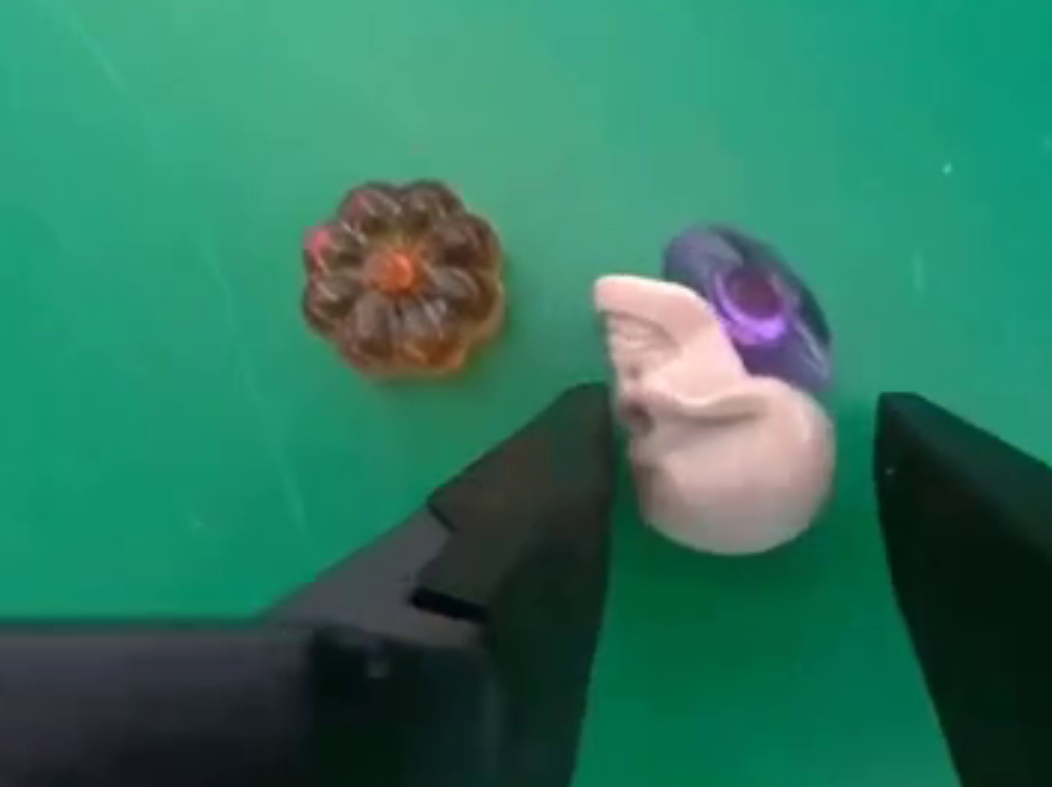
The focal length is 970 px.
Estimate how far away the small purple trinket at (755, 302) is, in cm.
11.4
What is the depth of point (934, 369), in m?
0.117
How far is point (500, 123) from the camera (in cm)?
12.2
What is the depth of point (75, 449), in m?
0.114
